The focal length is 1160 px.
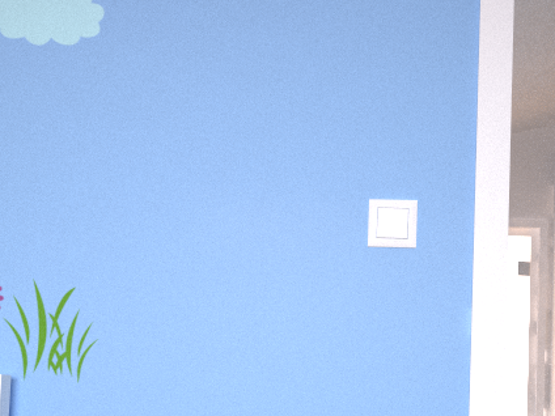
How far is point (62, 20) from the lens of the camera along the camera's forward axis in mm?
2055

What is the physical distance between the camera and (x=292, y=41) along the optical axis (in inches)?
79.3

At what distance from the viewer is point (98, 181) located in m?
2.00

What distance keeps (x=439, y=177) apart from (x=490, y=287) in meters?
0.20

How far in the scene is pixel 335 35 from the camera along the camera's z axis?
201 centimetres

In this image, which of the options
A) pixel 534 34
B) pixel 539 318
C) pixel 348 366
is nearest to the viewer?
pixel 348 366

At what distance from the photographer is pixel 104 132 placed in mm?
2015

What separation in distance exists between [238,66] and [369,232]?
37cm

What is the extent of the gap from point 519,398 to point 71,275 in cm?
675

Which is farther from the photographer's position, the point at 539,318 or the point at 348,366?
the point at 539,318

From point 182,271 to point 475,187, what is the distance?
1.67 ft

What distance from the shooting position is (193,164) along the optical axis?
1.99m

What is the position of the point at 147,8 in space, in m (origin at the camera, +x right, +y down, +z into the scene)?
(-0.23, -0.35, 2.04)

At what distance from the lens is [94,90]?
2.03m

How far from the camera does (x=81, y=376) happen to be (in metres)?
1.95

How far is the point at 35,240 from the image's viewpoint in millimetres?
1995

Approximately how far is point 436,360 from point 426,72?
48 cm

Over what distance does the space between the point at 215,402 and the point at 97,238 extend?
13.7 inches

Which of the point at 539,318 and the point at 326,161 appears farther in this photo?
the point at 539,318

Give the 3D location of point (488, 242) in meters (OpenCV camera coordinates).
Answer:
(0.35, 0.06, 1.92)

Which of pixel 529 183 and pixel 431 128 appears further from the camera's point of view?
pixel 529 183

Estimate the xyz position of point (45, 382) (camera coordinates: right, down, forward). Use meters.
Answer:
(-0.40, 0.30, 1.95)

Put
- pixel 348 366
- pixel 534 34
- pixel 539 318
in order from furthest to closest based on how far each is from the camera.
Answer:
pixel 539 318
pixel 534 34
pixel 348 366
